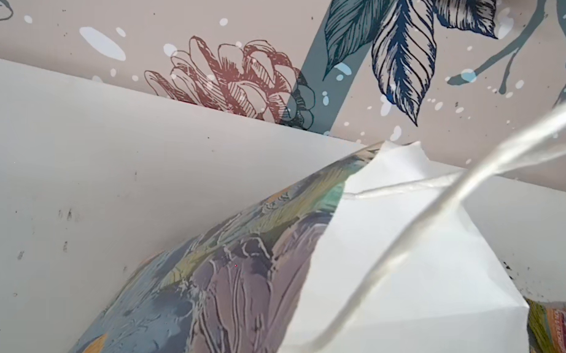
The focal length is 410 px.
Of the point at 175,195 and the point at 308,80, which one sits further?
the point at 308,80

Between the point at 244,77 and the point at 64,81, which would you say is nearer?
the point at 64,81

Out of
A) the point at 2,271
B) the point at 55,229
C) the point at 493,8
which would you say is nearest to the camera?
the point at 2,271

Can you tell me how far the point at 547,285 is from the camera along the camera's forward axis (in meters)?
0.66

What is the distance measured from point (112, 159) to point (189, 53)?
182mm

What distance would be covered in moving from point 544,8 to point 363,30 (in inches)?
9.56

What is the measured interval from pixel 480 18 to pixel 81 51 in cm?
54.9

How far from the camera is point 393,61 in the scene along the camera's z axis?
62.7 cm

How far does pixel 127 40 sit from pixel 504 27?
52.2 centimetres

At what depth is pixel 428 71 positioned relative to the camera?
649mm

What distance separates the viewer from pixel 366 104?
673 millimetres

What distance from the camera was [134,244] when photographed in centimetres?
43.0

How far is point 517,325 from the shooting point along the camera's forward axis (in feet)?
0.85

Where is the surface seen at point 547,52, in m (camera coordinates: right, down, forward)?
(0.382, -0.171, 0.648)

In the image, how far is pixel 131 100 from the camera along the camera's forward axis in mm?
561

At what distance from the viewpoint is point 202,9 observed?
20.88 inches

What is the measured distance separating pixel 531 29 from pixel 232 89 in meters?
0.43

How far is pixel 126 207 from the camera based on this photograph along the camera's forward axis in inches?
17.87

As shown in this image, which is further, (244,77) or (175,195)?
(244,77)

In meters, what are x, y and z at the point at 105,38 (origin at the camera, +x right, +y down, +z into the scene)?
(-0.242, -0.176, 0.535)

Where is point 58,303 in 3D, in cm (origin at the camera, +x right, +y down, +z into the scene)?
(-20.9, 11.0, 36.4)

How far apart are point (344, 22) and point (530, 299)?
44.5 cm

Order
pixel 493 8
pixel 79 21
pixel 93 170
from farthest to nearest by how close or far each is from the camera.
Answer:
pixel 493 8, pixel 79 21, pixel 93 170
